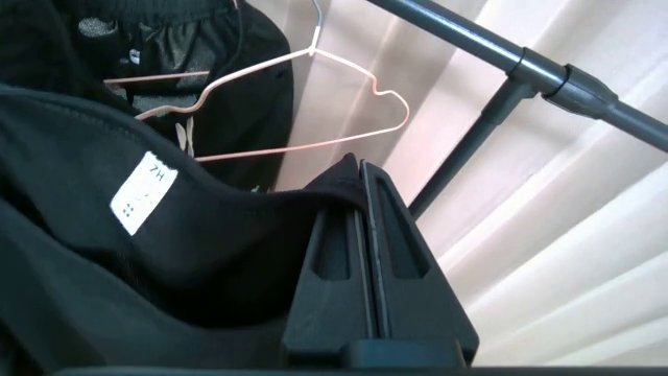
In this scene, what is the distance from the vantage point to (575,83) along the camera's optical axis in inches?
10.54

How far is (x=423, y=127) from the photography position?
1.981 ft

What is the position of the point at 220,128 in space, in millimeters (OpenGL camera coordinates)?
(-170, 94, -509)

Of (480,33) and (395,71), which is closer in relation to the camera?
(480,33)

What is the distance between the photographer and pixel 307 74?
24.88 inches

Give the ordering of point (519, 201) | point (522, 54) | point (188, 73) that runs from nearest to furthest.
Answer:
point (522, 54), point (188, 73), point (519, 201)

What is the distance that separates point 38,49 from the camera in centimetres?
33.5

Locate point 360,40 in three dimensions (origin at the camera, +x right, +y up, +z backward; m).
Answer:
(0.046, 0.247, -0.550)

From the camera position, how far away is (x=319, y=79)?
0.637 metres

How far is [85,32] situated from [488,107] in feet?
1.453

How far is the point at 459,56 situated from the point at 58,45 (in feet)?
1.634

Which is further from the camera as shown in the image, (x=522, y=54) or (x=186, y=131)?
(x=186, y=131)

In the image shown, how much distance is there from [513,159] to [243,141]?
1.527 feet

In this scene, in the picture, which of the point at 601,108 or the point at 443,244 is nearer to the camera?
the point at 601,108

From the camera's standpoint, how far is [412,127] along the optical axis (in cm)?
61.2

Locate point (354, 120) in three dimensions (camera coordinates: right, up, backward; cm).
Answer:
(4.2, 13.7, -65.7)

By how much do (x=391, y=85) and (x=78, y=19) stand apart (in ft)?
1.432

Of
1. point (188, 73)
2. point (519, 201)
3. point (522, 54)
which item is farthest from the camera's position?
point (519, 201)

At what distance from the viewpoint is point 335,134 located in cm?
69.3

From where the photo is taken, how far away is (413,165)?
67.4cm

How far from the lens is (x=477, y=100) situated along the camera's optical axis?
0.533 m

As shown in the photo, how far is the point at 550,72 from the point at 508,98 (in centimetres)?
3.6
